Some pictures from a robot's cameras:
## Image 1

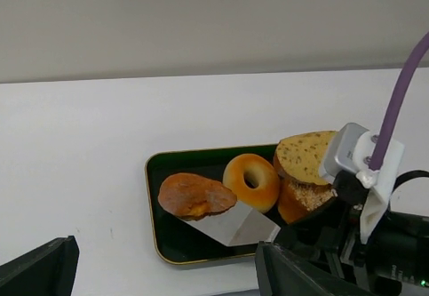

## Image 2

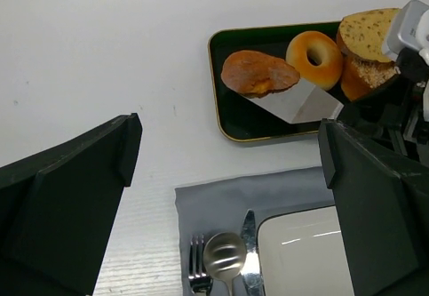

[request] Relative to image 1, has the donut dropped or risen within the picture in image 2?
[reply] risen
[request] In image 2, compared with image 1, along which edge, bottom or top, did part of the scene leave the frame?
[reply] top
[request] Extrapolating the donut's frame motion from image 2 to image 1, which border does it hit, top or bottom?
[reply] bottom
